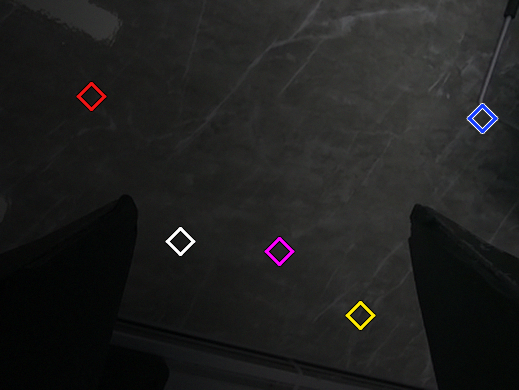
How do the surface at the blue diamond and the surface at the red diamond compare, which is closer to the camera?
The surface at the red diamond.

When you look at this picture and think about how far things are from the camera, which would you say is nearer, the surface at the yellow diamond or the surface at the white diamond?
The surface at the white diamond.

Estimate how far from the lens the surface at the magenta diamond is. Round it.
About 40cm.

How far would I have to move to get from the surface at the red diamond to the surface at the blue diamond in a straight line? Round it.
About 34cm.

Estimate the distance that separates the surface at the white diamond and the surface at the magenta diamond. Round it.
About 8cm.

